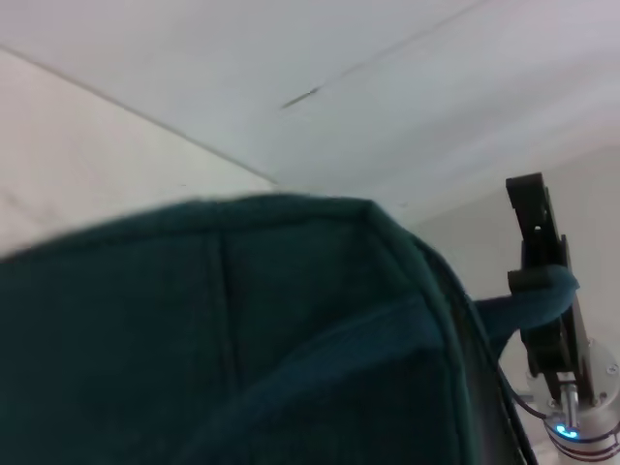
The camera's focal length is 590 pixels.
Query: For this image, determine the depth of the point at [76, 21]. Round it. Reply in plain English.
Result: From where the picture was taken, the point at [76, 21] is about 41 cm away.
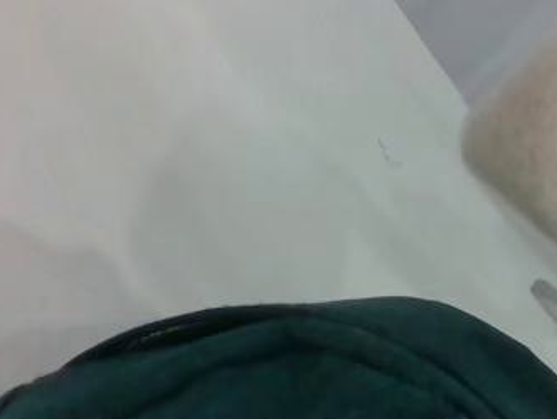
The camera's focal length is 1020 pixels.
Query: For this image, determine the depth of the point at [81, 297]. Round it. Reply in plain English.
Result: From where the picture was taken, the point at [81, 297] is about 41 cm away.
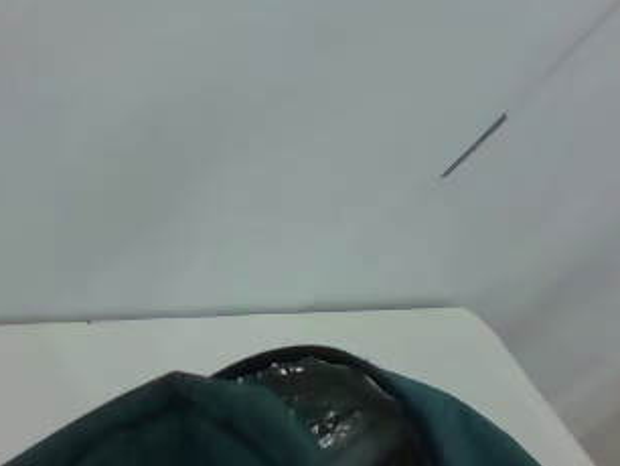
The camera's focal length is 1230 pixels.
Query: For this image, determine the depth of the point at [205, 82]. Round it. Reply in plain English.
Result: From where the picture was taken, the point at [205, 82] is about 42 cm away.
